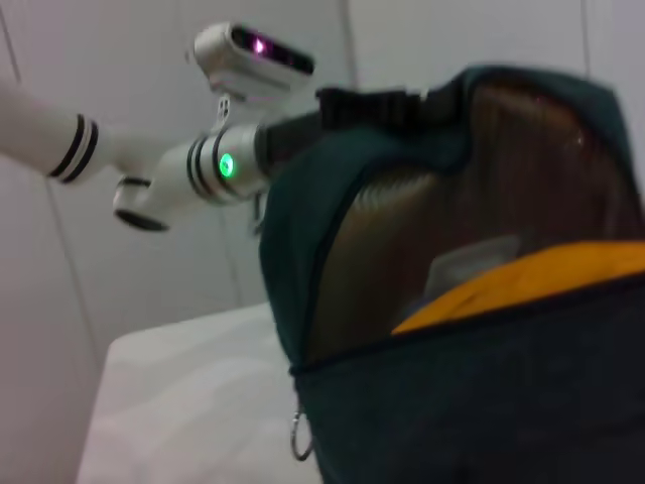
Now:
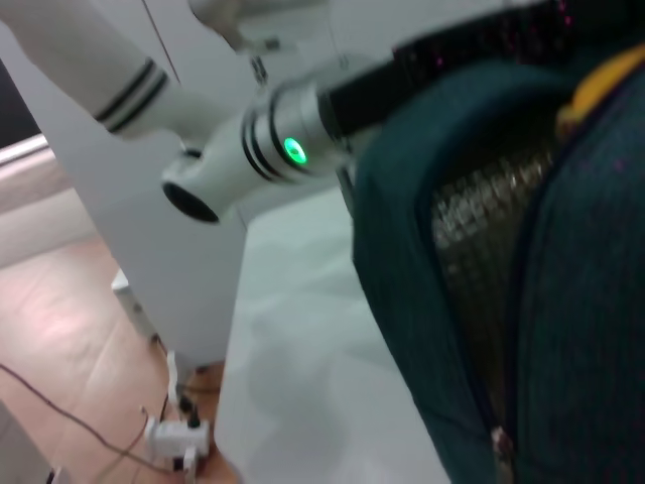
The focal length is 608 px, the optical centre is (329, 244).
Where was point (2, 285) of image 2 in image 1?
out of view
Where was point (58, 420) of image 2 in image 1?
out of view
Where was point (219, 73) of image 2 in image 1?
[94, 191]
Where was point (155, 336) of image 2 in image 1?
out of view
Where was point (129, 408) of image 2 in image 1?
out of view
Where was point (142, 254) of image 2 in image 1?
out of view
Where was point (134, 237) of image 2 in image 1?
out of view
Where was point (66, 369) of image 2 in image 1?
out of view
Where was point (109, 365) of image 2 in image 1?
out of view
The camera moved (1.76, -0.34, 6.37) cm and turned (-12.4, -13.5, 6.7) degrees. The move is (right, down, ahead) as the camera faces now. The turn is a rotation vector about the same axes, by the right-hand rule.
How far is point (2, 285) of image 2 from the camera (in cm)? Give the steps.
In image 1: out of view, so can't triangulate
Depth by eye ≈ 320.6 cm
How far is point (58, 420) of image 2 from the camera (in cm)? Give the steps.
In image 1: out of view, so can't triangulate
Depth by eye ≈ 189.5 cm
